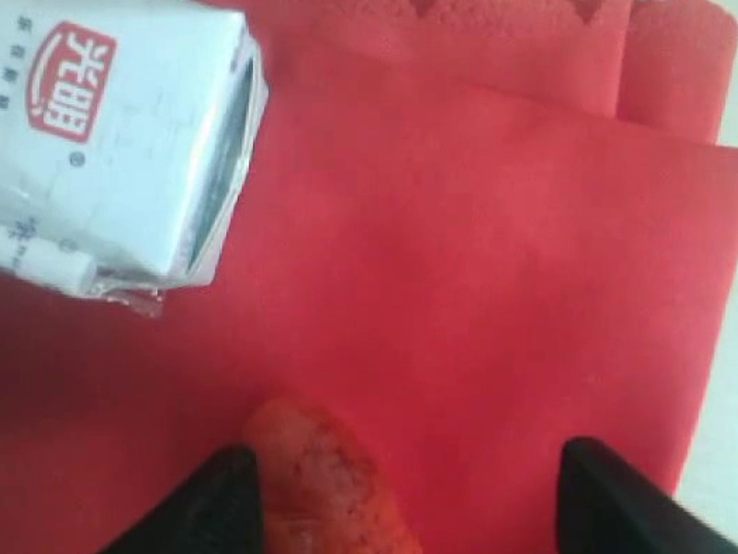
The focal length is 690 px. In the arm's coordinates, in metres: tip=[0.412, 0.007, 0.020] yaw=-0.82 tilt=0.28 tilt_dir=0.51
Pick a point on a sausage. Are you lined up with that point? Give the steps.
Sausage: pixel (346, 553)
Where the gripper would land: (395, 445)
Offset right in the picture: about -0.011 m
Offset up in the picture: about -0.015 m
Picture right, in the arm's axes = (cos(yaw), sin(yaw)) = (cos(-0.82), sin(-0.82)) = (0.682, -0.731)
Picture up, in the arm's axes = (-sin(yaw), cos(yaw)) = (0.731, 0.682)
Move = offset right * picture right + offset up * picture up = -0.011 * (0.682, -0.731) + (-0.015) * (0.731, 0.682) = (-0.018, -0.002) m
New position = tip + move = (0.412, 0.007) + (-0.018, -0.002) = (0.394, 0.005) m
Distance to move = sqrt((-0.018)^2 + (-0.002)^2) = 0.018 m
Lined up (within 0.02 m)? 0.018 < 0.02, so yes
